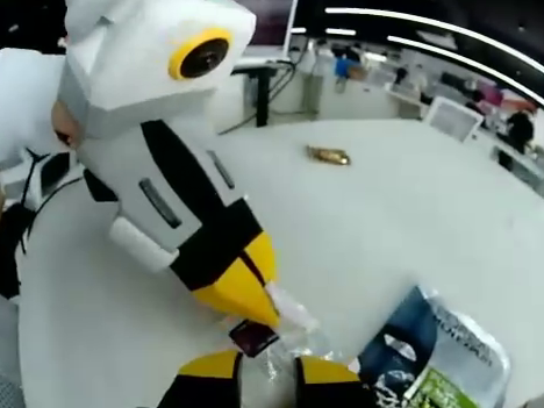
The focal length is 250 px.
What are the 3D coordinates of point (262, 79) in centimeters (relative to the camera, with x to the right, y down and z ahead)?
(-2.4, -33.0, 59.2)

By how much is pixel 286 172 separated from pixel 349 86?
2429 mm

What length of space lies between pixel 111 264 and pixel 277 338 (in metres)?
0.136

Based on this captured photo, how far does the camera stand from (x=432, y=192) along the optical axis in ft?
0.975

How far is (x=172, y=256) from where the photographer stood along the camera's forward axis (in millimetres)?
95

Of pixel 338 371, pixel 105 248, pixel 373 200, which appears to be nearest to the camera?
pixel 338 371

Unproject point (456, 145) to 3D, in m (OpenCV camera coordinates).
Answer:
(0.594, -0.216, 0.626)

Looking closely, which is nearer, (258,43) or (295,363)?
(295,363)

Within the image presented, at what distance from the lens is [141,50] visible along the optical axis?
6.2cm

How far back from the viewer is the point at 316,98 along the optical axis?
309.8 cm

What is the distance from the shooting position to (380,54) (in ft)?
9.967

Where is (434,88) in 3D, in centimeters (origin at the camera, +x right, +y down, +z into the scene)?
(230.0, -176.7, 272.2)

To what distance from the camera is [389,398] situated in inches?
3.44

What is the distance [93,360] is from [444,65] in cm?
413.4

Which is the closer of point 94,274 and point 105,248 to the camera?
point 94,274

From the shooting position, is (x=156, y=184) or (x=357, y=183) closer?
(x=156, y=184)

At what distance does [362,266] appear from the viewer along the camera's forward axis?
0.566 feet

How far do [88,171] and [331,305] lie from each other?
0.508 ft

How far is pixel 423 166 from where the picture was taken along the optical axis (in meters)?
0.377

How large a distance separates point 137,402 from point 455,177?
52.9cm

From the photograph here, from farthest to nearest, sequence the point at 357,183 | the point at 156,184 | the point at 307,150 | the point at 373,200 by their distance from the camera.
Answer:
1. the point at 307,150
2. the point at 357,183
3. the point at 373,200
4. the point at 156,184

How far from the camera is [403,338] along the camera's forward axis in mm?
118

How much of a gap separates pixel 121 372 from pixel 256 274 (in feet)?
0.316
